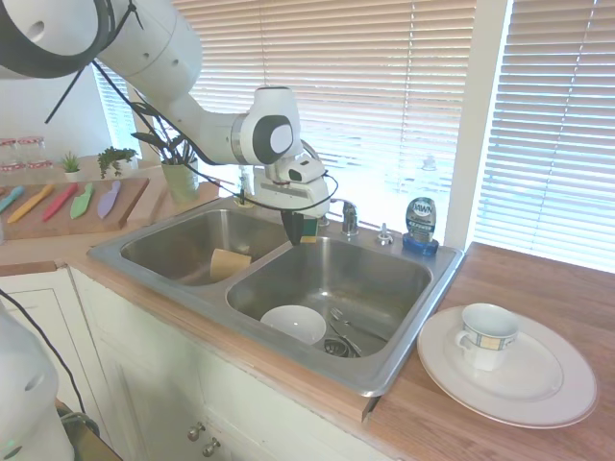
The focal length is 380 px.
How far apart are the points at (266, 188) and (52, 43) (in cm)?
55.4
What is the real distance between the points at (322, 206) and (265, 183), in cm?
15.7
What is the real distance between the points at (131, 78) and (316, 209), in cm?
40.3
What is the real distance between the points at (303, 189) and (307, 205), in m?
0.03
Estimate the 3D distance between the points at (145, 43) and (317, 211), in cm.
42.6
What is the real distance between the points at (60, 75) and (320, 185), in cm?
48.7
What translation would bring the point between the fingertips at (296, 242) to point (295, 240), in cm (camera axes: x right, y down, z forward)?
-0.2, -0.5, -1.9
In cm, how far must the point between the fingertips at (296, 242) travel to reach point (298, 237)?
2.2
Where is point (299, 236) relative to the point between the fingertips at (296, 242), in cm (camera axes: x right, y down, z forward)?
0.7, -1.4, -1.6
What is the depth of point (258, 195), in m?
0.87
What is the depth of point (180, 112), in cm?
61.7
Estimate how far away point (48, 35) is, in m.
0.30
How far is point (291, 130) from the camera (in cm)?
69.7
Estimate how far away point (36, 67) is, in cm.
30.9
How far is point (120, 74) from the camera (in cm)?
46.2
